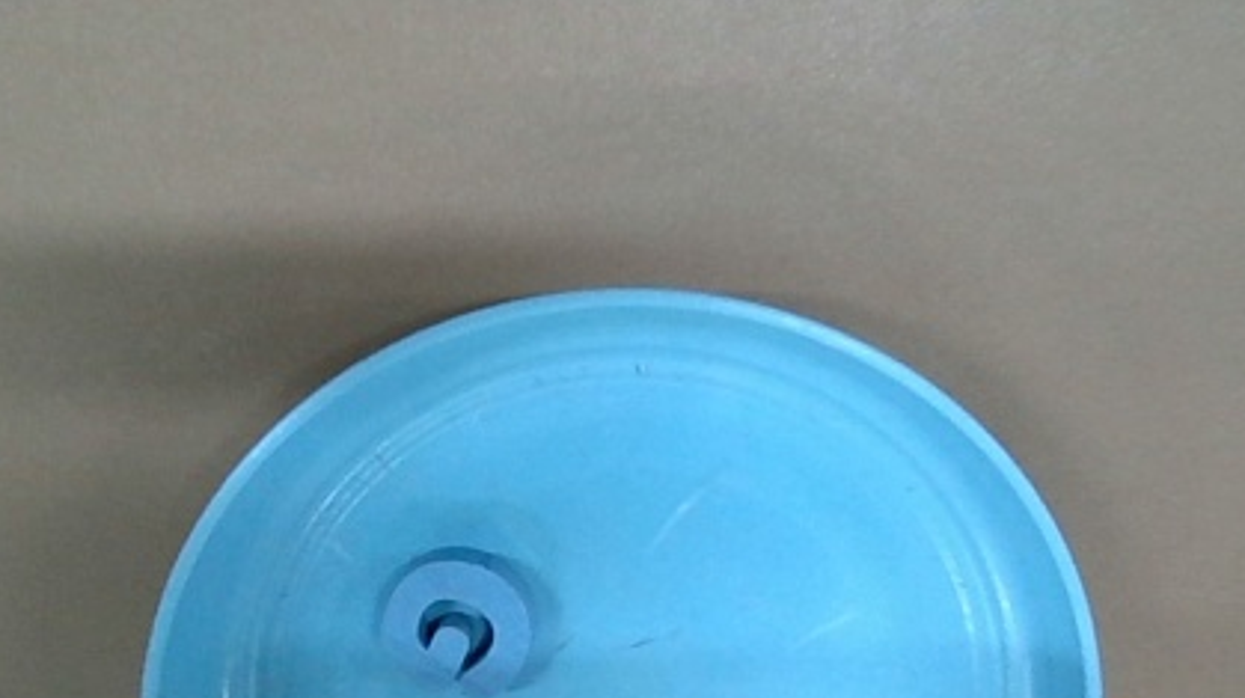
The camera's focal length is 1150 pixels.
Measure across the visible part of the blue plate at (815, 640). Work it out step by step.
Actual size ≈ 18.8 cm
Edge pixels: (149, 659), (1094, 650)
Apparent size = sqrt((1094 - 149)^2 + (659 - 650)^2) = 945 px
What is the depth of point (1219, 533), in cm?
25.8
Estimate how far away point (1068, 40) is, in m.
0.223
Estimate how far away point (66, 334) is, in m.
0.226
